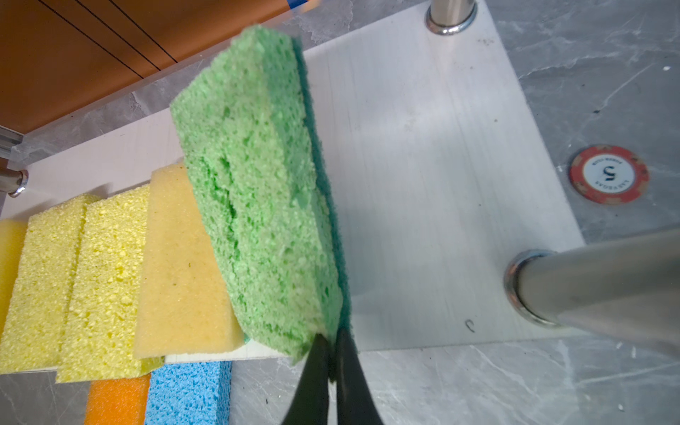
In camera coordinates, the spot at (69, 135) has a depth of 38.9cm.
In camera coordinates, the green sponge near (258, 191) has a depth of 8.4cm.
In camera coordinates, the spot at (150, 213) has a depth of 16.6cm.
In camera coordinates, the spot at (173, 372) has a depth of 21.0cm.
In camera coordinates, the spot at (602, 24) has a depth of 18.8cm.
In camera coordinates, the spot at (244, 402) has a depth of 20.0cm.
